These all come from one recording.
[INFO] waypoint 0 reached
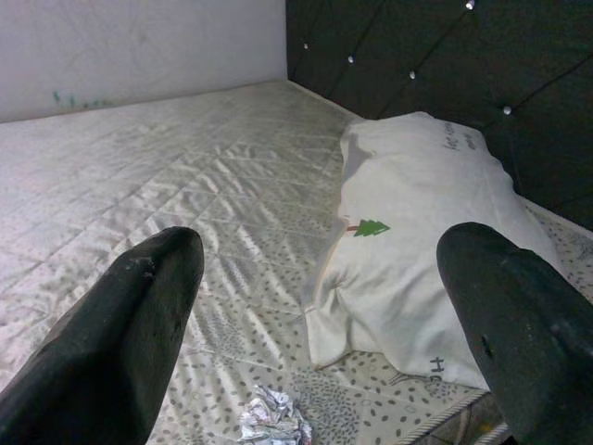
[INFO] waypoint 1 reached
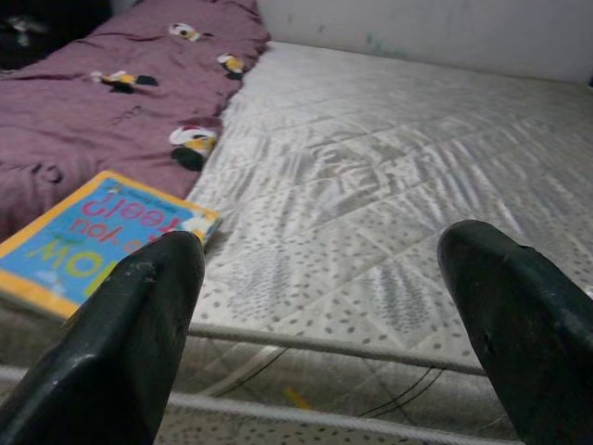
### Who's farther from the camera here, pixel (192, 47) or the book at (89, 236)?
Pixel (192, 47) sits farther back.

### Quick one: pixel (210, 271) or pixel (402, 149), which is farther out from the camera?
That would be pixel (402, 149).

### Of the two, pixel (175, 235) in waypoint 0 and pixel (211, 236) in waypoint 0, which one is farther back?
Probably pixel (211, 236) in waypoint 0.

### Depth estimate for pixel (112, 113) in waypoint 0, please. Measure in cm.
Estimated at 125.6 centimeters.

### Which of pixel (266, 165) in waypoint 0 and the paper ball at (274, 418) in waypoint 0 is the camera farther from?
Pixel (266, 165) in waypoint 0 is the farther one.

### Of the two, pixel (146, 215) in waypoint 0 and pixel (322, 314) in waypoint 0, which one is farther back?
Pixel (146, 215) in waypoint 0 lies farther out.

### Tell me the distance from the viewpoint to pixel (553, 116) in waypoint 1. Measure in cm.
I'd say 107.7 centimeters.

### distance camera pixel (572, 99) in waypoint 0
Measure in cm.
Its depth is about 70.0 centimeters.

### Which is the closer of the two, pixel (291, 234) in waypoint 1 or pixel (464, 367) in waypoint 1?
Looks like pixel (464, 367) in waypoint 1.

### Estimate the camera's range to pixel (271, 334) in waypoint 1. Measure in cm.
The depth is 36.1 centimeters.

